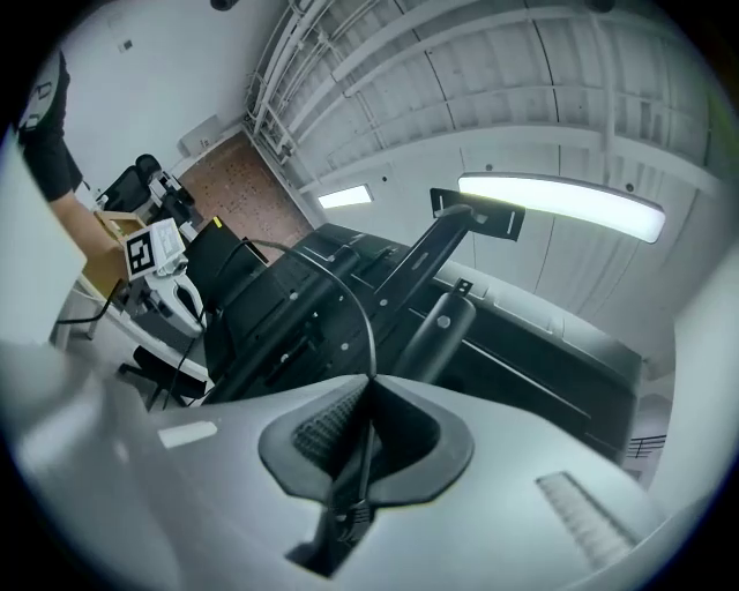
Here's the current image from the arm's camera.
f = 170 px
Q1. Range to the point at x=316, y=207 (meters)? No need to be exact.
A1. I'd say 3.30m.

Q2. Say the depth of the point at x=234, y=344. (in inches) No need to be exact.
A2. Roughly 17in.

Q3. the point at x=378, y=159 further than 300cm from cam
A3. No

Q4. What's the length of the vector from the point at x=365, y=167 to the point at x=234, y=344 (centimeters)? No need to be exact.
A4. Roughly 196cm in a straight line.

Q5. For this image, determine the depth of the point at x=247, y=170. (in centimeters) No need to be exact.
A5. 239cm from the camera.

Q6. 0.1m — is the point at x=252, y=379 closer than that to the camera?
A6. No

